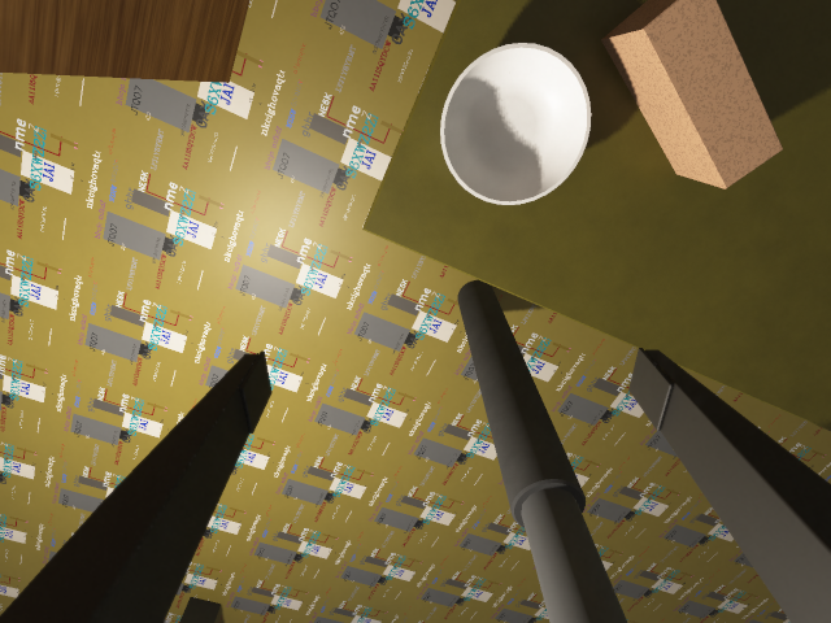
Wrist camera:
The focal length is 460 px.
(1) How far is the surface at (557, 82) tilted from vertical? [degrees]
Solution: 38
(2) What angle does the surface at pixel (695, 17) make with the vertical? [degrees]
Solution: 90
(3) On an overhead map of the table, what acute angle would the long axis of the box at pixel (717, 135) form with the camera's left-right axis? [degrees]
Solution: 50
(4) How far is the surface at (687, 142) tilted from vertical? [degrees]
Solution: 0
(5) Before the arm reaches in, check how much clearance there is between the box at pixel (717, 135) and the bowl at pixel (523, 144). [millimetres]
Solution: 34
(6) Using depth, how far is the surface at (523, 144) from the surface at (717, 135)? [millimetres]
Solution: 136
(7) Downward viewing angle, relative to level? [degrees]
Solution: 64
